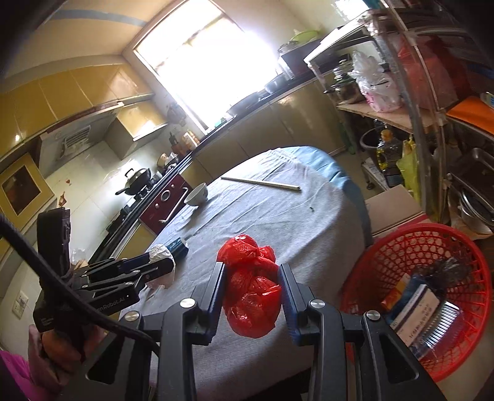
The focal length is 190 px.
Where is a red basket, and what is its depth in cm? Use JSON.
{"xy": [393, 256], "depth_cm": 24.7}
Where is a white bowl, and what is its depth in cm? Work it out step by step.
Pixel: (198, 196)
Endpoints: (189, 205), (207, 187)
Size in the image = sqrt((207 - 189)^2 + (205 - 187)^2) = 25 px
True size: about 9.9 cm
Depth = focal length * true size / size in the image = 190 * 9.9 / 25 = 75.2 cm
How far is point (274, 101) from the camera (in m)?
1.33
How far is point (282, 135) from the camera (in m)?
1.49
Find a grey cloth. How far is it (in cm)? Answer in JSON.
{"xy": [312, 229], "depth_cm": 28.1}
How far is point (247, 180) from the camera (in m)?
0.62
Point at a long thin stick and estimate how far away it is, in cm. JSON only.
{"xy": [290, 187], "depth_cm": 41.9}
